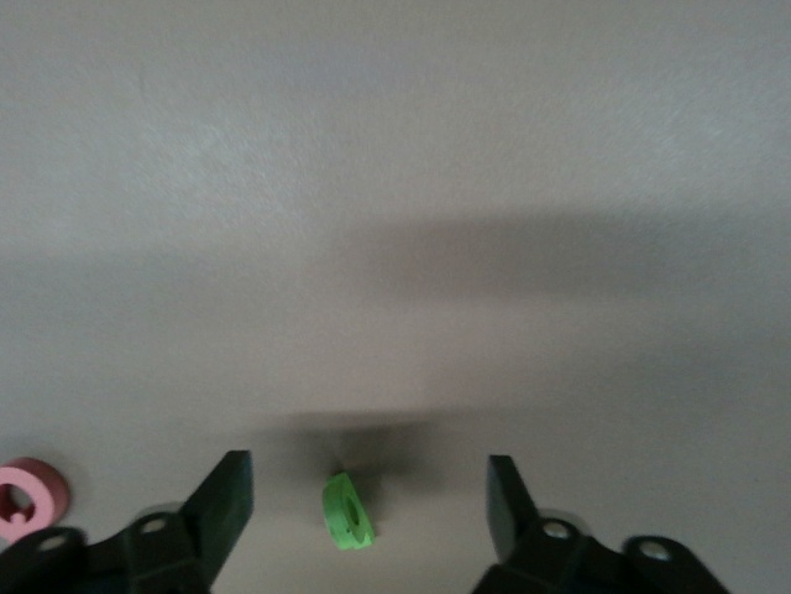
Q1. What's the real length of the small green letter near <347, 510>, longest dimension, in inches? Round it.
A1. Best guess, 1 inch.

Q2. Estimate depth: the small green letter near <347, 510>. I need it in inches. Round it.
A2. The depth is 7 inches.

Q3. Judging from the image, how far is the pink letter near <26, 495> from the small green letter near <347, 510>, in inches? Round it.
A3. About 5 inches apart.

